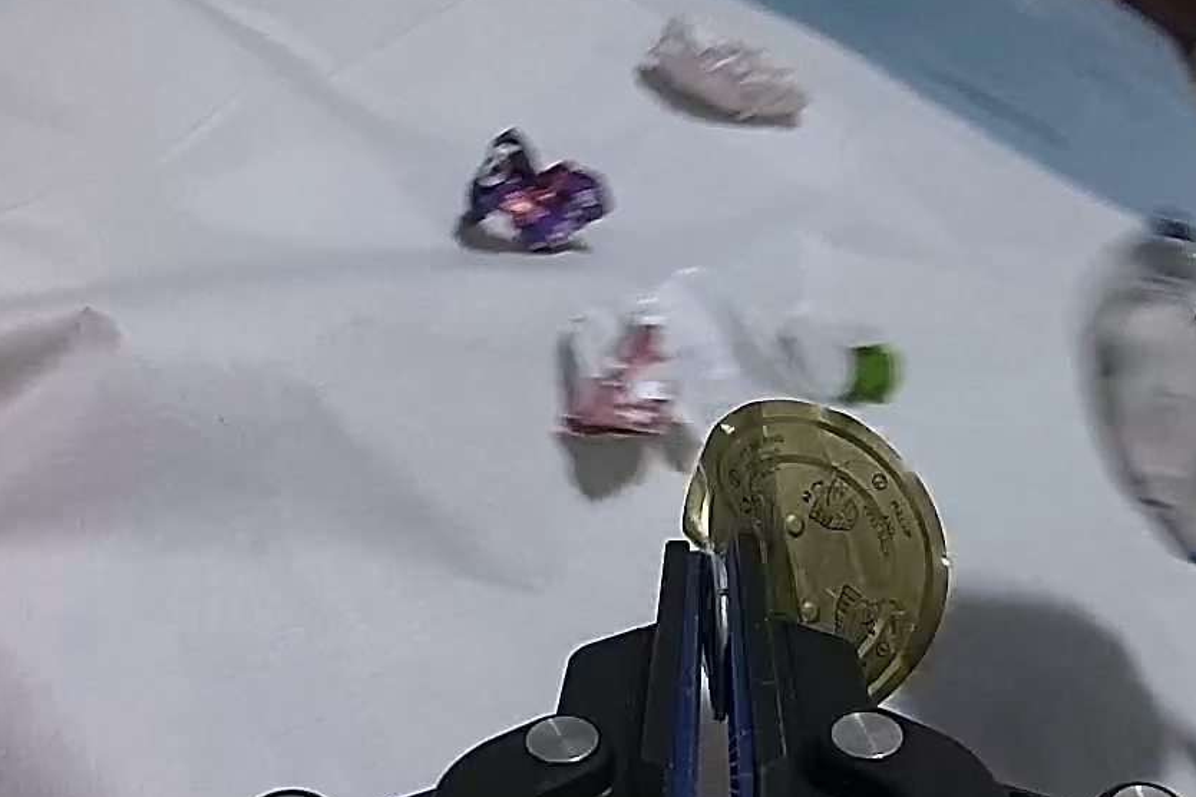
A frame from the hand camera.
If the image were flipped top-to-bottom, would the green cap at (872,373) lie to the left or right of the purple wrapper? Right
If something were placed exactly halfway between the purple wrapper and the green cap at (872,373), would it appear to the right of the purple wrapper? Yes
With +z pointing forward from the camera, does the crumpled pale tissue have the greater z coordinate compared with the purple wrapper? Yes
